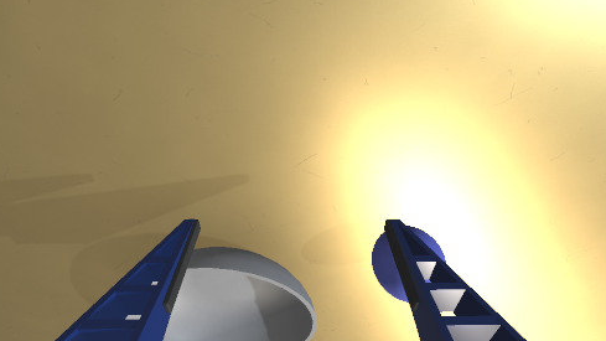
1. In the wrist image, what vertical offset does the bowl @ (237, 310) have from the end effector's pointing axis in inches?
6.1 in down
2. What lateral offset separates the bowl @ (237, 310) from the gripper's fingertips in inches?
1.9 in left
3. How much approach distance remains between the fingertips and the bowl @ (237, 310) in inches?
roughly 1.8 in
